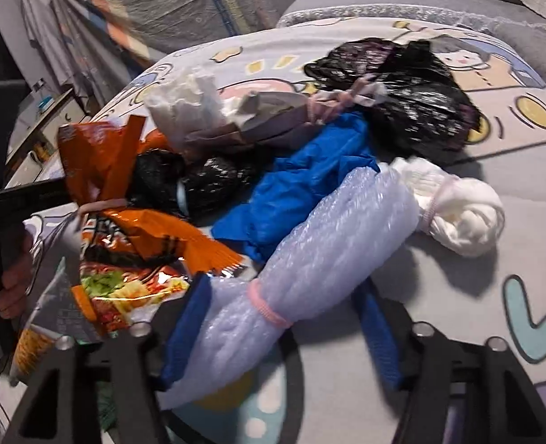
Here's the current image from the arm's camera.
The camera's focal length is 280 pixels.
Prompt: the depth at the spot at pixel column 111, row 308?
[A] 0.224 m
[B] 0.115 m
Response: B

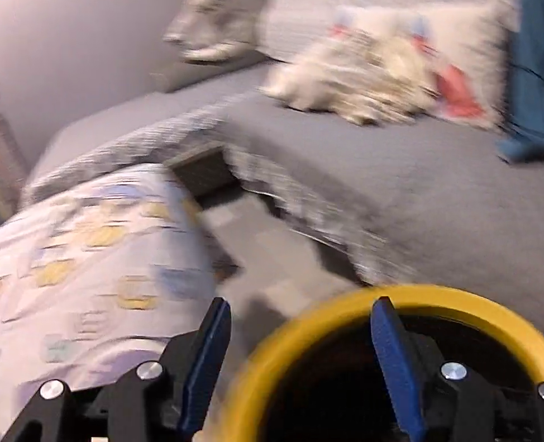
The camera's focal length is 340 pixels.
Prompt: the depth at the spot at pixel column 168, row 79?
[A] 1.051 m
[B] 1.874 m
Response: B

